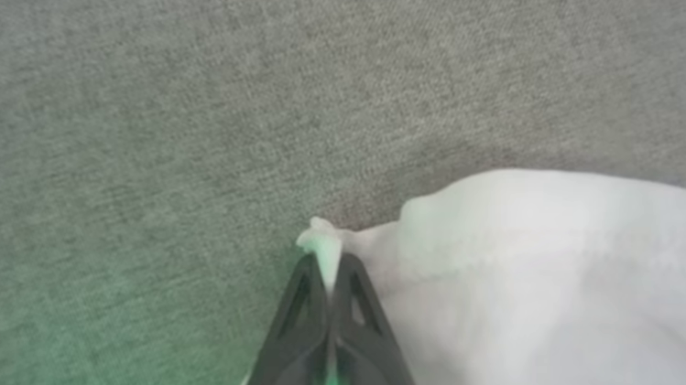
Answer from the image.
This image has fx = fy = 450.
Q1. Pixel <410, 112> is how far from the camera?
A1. Looks like 4.2 inches.

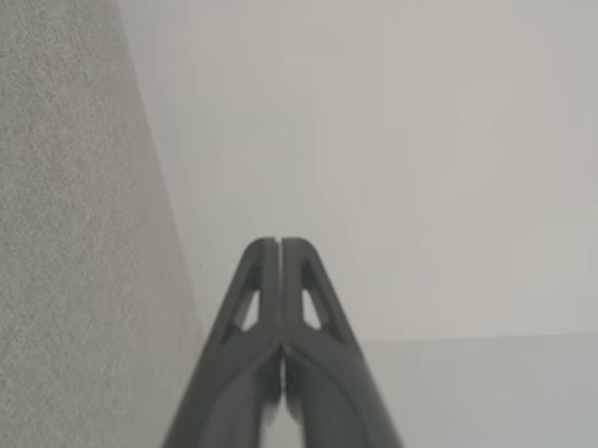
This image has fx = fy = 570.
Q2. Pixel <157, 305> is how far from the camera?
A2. Looks like 15.6 inches.

